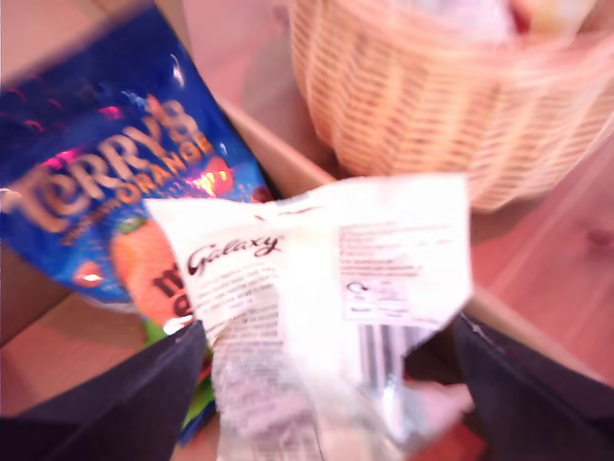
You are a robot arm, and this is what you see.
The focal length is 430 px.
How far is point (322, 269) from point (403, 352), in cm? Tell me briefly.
Somewhere around 3.8 centimeters.
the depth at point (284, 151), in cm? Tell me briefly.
Roughly 18.9 centimeters from the viewpoint.
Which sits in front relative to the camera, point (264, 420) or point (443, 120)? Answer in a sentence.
Point (264, 420) is closer.
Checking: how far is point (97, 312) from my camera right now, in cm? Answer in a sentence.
Its depth is about 21.0 centimeters.
